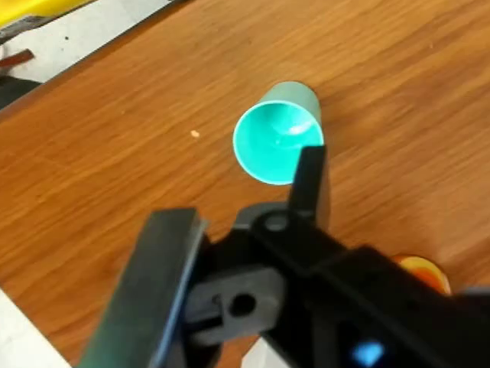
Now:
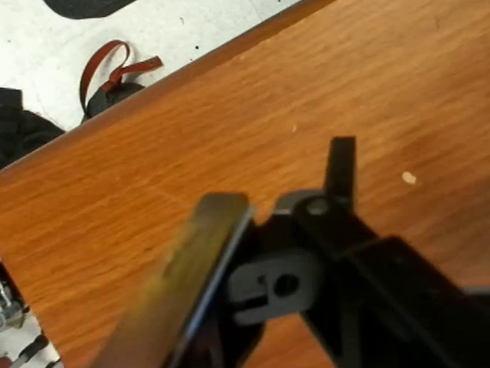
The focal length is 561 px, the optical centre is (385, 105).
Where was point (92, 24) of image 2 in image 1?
out of view
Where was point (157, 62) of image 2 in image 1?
[28, 54]
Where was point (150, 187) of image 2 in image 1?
[35, 156]
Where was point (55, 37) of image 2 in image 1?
out of view
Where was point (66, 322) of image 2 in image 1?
out of view
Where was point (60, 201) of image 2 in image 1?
out of view
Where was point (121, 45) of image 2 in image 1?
out of view
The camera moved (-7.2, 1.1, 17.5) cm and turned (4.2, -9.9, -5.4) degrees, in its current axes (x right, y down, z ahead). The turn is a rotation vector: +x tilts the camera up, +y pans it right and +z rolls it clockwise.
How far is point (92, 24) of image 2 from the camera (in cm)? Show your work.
Match in image 1: out of view, so can't triangulate
Estimated depth ≈ 98.3 cm
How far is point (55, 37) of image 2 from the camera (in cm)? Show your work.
Match in image 1: out of view, so can't triangulate
Estimated depth ≈ 100.2 cm
